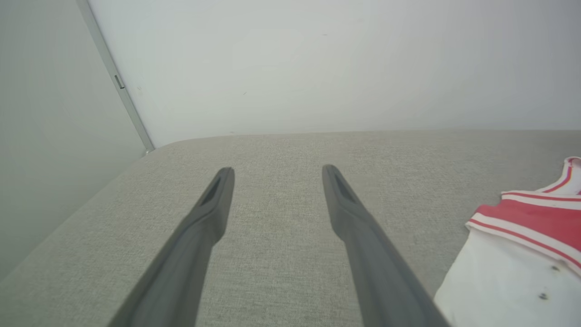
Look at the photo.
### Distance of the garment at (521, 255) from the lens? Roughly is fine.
Close to 18cm.

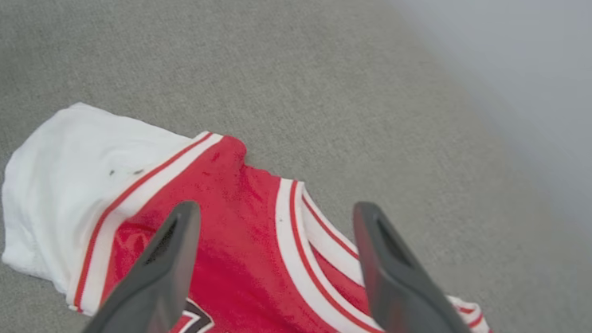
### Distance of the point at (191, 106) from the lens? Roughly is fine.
Close to 30cm.

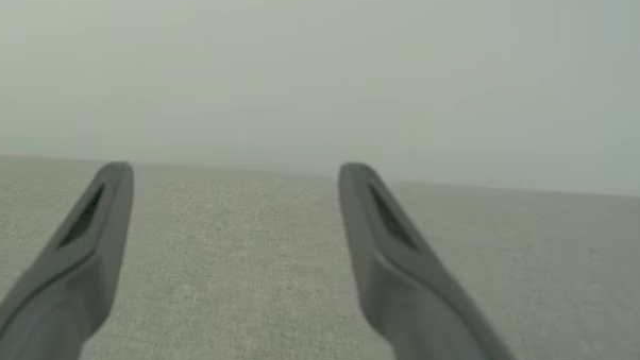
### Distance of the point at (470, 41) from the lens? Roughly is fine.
Close to 58cm.

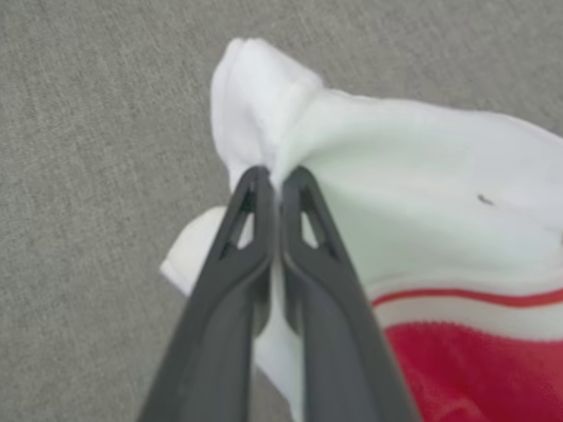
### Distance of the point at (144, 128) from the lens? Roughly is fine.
Close to 18cm.

